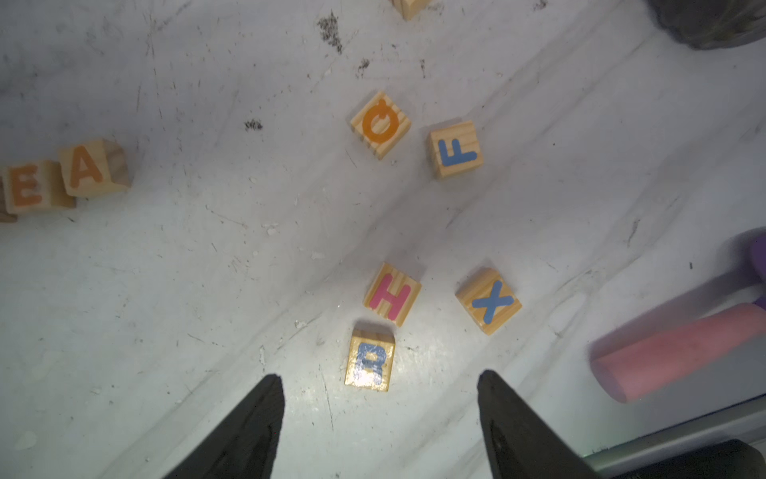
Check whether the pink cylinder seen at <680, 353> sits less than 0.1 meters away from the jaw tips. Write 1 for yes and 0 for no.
0
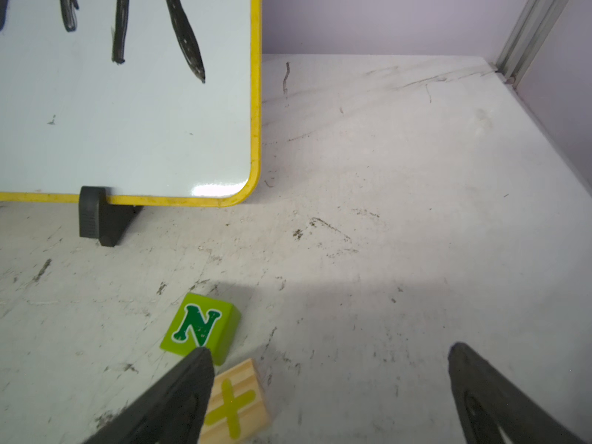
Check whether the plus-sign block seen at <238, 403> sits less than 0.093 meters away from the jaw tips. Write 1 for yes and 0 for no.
1
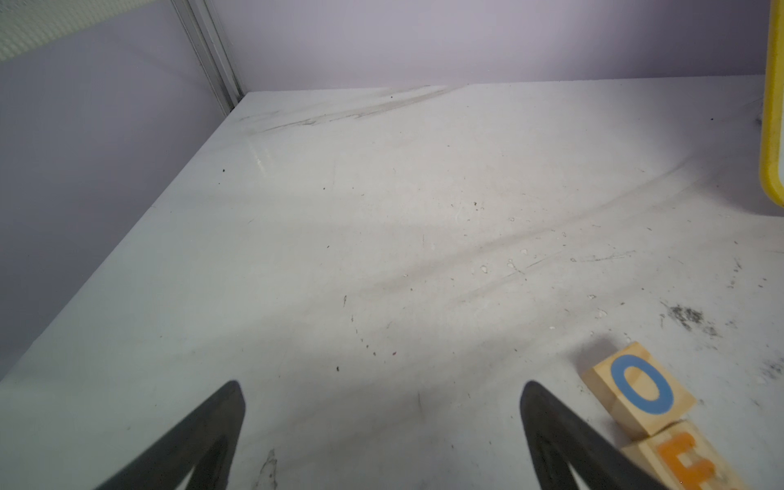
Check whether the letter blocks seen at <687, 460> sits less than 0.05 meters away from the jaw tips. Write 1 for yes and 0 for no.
0
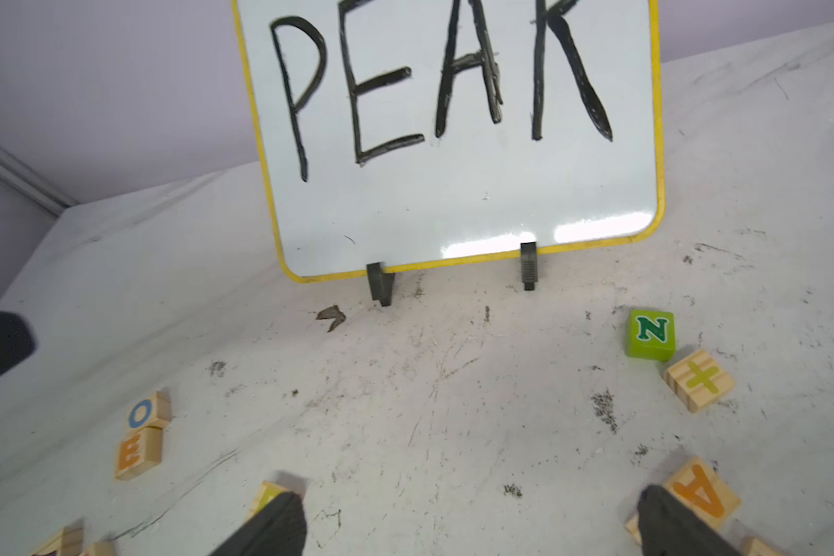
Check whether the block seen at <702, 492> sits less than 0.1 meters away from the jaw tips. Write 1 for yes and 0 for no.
0
